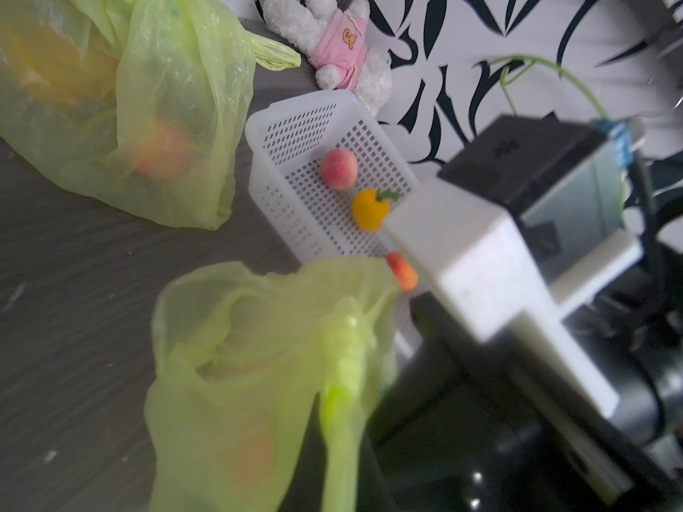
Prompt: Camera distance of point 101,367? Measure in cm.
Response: The depth is 23 cm.

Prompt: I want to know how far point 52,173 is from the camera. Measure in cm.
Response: Point 52,173 sits about 24 cm away.

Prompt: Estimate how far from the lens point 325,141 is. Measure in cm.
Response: It's about 50 cm away.

